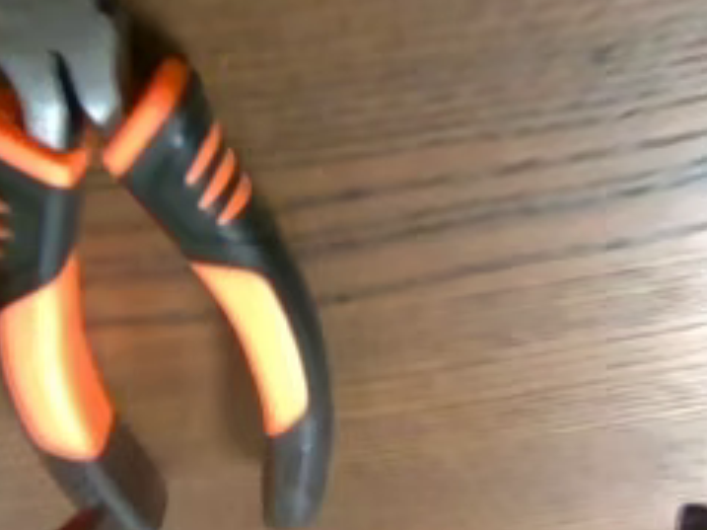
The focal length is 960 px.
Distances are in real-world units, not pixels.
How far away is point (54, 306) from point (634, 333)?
104 mm

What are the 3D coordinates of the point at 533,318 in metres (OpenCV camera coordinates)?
(0.034, 0.010, 0.179)

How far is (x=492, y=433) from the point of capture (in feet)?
0.637

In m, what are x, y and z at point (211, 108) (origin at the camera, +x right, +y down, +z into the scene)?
(-0.023, -0.026, 0.156)

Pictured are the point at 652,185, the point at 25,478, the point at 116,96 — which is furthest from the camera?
the point at 25,478

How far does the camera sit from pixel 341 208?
0.167 meters

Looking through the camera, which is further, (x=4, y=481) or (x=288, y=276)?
(x=4, y=481)

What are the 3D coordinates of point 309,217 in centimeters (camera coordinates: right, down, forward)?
(-0.7, -0.8, 16.8)

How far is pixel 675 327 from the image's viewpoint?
180 mm

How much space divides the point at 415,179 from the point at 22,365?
73 mm

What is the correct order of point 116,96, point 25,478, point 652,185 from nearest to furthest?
1. point 116,96
2. point 652,185
3. point 25,478

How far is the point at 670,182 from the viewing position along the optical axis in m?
0.163

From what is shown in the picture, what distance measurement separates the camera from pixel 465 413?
0.191 m

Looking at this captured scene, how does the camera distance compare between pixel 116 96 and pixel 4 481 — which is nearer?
pixel 116 96

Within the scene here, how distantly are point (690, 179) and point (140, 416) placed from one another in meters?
0.113

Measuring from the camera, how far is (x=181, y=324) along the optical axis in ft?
0.593

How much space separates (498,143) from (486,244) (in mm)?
20

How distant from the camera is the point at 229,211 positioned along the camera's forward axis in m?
0.151

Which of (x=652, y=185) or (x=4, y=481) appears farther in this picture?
(x=4, y=481)

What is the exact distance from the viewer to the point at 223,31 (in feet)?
0.492

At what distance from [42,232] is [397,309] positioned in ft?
0.209

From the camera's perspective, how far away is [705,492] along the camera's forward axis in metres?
0.203
